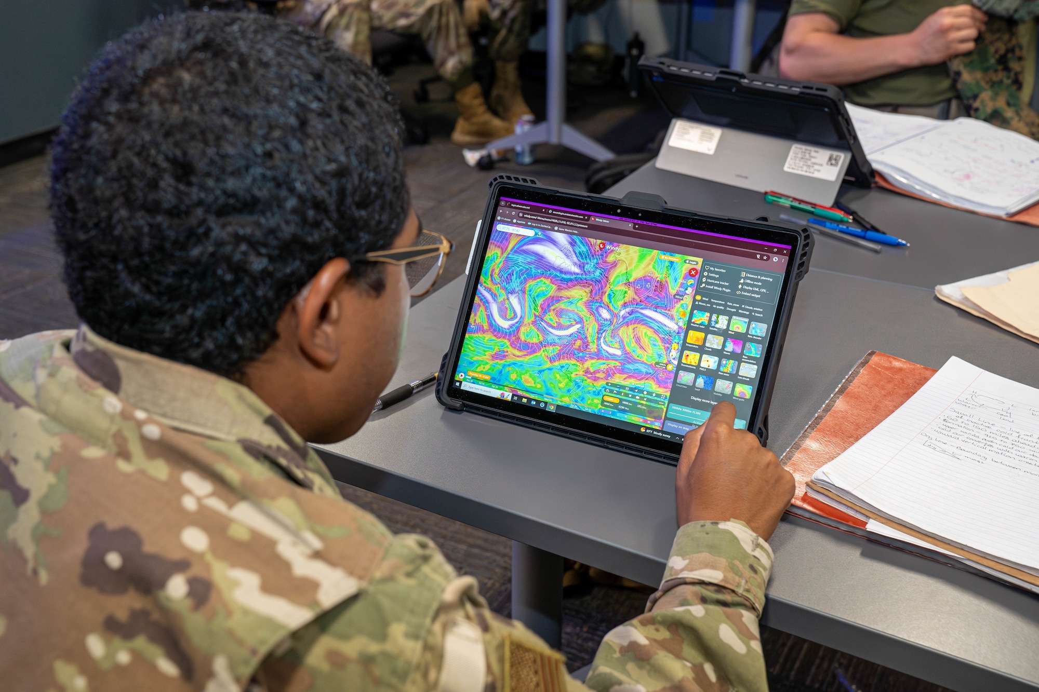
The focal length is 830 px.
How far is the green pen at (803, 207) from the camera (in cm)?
131.1
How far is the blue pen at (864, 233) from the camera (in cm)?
123.9
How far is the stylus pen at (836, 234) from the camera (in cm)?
125.3
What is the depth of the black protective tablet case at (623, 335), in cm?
86.2
